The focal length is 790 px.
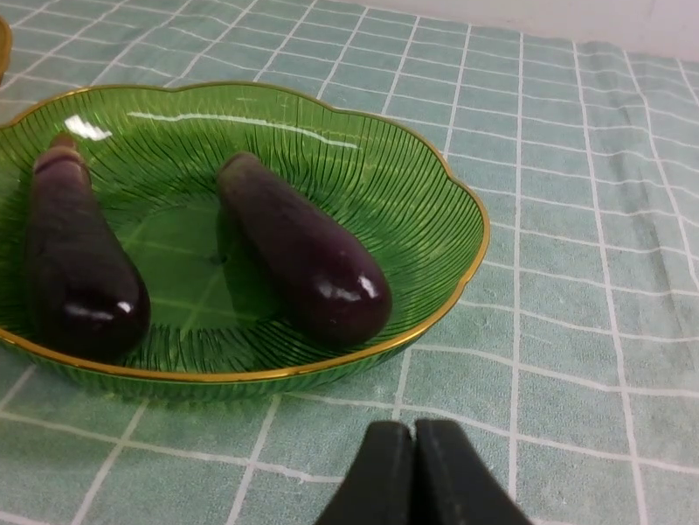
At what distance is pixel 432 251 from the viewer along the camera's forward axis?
39.2 centimetres

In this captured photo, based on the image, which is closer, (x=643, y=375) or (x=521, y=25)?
(x=643, y=375)

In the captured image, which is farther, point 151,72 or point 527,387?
point 151,72

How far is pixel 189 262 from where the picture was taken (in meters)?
0.393

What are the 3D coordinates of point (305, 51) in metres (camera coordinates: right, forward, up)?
(-0.036, 0.655, 0.173)

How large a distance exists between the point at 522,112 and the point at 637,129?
3.40 inches

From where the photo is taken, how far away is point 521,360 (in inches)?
13.93

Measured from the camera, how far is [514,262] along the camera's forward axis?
424 mm

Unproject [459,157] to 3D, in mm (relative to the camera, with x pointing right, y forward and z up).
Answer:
(73, 523, 70)

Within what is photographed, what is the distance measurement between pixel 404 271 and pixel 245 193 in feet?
0.283

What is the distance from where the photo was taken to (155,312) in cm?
36.0

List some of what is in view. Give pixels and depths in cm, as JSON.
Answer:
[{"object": "eggplants", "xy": [75, 260], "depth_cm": 31.5}, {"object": "green plate", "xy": [423, 173], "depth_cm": 42.4}]

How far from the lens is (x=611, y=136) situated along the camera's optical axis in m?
0.571

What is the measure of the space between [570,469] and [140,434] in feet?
0.542

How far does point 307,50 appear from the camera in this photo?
2.162ft

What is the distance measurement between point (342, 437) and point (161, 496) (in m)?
0.070

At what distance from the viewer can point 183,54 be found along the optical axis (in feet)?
2.051

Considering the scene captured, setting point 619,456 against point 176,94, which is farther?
point 176,94
